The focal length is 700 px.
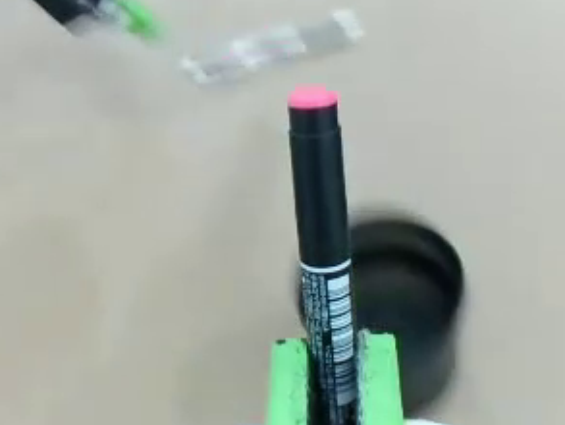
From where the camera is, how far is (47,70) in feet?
1.906

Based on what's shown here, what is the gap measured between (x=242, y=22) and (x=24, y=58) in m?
0.203

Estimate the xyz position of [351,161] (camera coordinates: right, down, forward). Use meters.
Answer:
(0.048, -0.035, 0.480)

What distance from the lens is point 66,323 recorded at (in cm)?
45.4

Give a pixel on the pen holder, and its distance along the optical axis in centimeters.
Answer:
[421, 302], 33.4 centimeters

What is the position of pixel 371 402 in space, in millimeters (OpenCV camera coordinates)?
(15, 33, 119)

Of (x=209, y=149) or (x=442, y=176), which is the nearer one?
(x=442, y=176)

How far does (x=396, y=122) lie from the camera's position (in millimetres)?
490

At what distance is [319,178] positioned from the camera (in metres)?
0.115

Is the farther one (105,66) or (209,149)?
(105,66)

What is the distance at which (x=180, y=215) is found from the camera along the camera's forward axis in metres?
0.481

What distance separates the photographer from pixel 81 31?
1.964ft

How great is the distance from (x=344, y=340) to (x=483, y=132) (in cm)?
38.0

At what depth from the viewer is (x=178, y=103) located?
533 mm

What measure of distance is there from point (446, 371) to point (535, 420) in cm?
6.2

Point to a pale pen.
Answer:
[270,45]

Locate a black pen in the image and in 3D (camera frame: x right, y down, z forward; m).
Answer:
[321, 236], at (0.006, 0.004, 0.118)

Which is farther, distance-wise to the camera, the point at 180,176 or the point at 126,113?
the point at 126,113

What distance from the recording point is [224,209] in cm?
47.8

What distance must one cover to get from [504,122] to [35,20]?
1.425 ft
